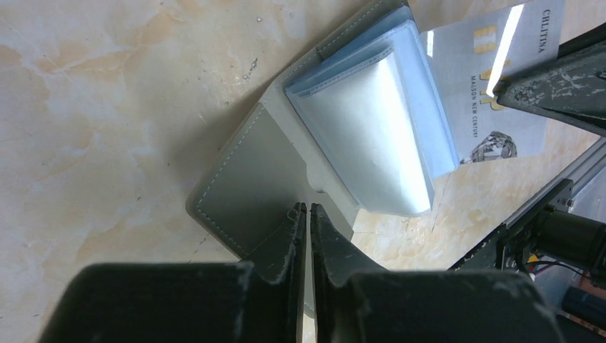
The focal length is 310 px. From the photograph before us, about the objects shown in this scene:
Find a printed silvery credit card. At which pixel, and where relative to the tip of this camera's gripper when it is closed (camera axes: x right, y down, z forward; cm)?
(485, 93), offset (8.6, -5.7, -0.2)

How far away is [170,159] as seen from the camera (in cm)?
13.2

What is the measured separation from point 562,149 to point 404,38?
42.1cm

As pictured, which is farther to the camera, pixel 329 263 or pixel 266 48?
pixel 266 48

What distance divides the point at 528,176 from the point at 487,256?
11.1cm

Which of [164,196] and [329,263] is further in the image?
[164,196]

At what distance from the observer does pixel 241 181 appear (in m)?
0.13

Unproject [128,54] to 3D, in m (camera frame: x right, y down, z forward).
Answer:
(-0.067, -0.043, 0.114)

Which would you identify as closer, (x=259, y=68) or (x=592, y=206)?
(x=259, y=68)

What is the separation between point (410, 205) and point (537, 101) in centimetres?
7.5

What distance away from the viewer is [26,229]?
10.9 cm

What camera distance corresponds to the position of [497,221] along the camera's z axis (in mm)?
350

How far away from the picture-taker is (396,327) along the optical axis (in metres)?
0.03

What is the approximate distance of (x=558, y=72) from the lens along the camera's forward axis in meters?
0.13

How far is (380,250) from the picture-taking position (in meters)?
0.23

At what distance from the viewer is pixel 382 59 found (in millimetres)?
124

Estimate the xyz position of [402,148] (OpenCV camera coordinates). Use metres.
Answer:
(0.044, -0.010, 0.144)

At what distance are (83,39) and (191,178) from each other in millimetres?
64
